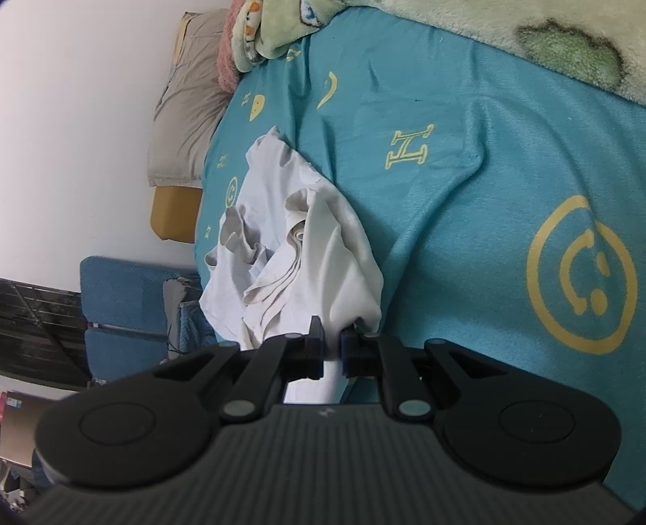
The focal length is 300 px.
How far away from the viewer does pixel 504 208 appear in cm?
14.5

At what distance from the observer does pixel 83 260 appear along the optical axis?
105.0cm

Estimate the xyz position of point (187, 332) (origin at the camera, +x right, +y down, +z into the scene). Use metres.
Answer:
(-0.525, 0.292, 1.001)

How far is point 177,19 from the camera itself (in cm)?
76.3

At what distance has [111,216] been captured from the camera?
104.3cm

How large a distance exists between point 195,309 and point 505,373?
1112 millimetres

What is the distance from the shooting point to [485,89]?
15.9 centimetres

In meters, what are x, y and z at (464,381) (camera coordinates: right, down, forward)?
(0.033, 0.031, 0.063)

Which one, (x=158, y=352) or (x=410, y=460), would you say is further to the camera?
(x=158, y=352)

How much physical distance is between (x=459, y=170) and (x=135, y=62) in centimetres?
122.1

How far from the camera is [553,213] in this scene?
0.120m

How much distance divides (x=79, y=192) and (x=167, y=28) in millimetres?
754

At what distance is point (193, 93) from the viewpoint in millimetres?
840

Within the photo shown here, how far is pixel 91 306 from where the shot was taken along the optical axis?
110.6 cm

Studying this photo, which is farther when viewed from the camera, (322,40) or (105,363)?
(105,363)

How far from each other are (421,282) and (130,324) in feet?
4.970

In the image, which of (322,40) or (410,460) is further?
(322,40)

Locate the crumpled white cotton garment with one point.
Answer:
(306, 258)
